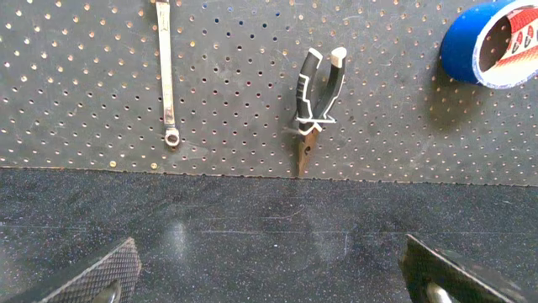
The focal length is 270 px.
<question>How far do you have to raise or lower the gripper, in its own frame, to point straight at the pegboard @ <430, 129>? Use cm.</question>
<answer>Down 7 cm.</answer>
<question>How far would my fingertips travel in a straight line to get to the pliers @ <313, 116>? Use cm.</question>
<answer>26 cm.</answer>
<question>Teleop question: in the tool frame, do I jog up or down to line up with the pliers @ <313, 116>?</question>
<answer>Down.</answer>
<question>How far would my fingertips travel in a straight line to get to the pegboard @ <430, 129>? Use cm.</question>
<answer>38 cm.</answer>
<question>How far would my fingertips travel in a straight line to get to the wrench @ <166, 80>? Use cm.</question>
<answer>27 cm.</answer>
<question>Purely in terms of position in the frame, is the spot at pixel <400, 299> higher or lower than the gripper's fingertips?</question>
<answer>Lower.</answer>
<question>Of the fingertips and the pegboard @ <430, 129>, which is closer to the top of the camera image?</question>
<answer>The pegboard @ <430, 129>.</answer>
